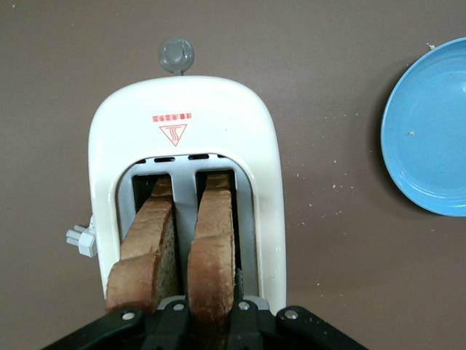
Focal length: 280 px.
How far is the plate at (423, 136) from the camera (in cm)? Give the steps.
Real size ≈ 16.7 cm
Edge pixels: (423, 56), (423, 207)
Size in the image = 207 - 56 = 151 px
Depth = focal length · real size / size in the image = 280 · 16.7 / 151 = 31.0 cm
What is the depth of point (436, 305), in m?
0.36
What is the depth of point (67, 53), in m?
0.32
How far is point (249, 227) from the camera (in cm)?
18.4
